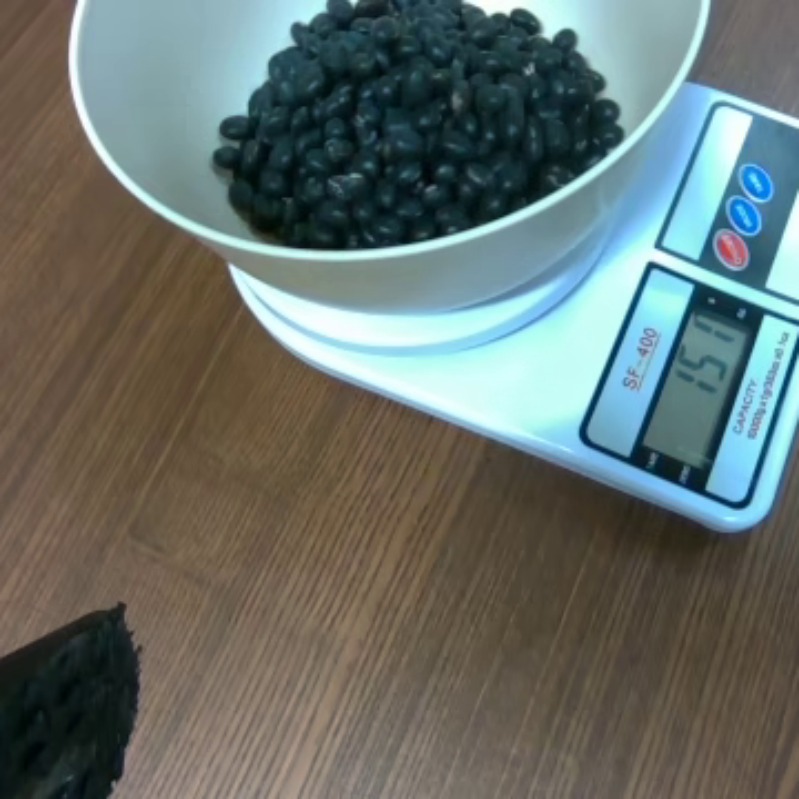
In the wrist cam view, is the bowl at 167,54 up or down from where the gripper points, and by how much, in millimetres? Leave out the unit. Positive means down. -71
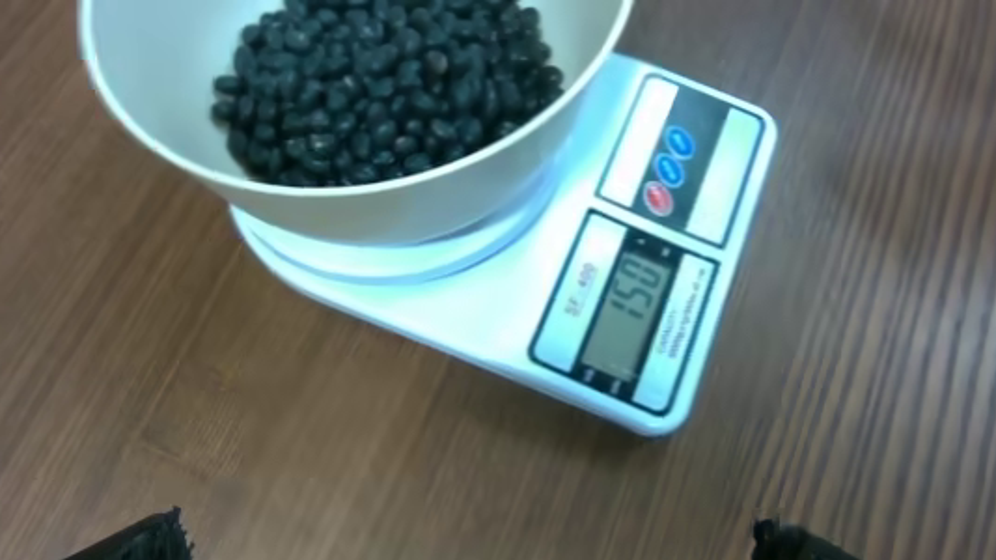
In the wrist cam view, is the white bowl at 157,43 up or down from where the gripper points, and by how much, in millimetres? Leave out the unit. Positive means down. -72
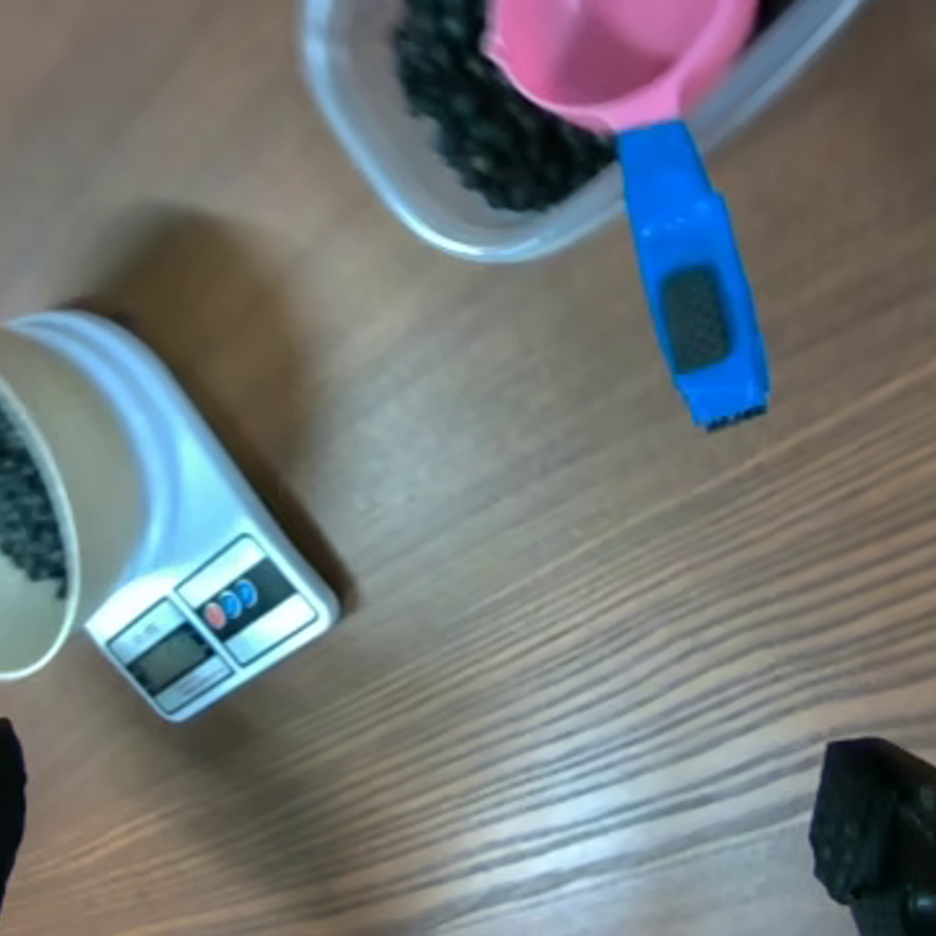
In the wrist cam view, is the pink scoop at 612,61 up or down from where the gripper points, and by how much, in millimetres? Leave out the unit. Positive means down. -77
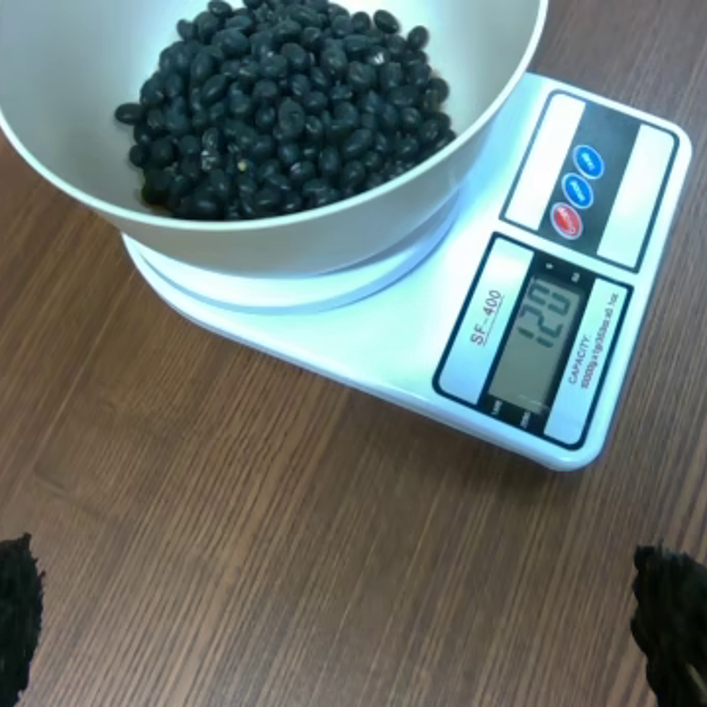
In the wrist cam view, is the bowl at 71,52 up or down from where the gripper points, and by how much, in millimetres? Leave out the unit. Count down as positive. -70
